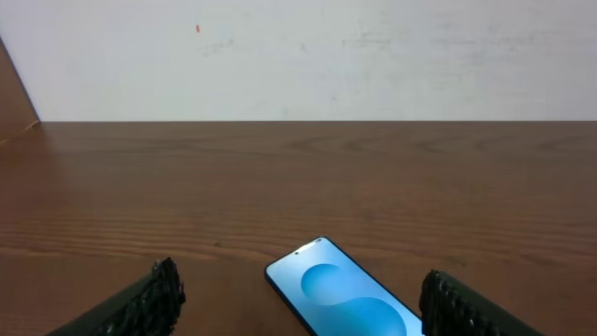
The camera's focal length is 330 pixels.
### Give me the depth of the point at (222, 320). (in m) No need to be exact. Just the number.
0.27

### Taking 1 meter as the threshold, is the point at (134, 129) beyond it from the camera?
No

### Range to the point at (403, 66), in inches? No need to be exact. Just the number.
22

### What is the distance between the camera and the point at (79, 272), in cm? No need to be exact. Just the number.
32

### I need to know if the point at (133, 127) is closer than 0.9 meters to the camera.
Yes

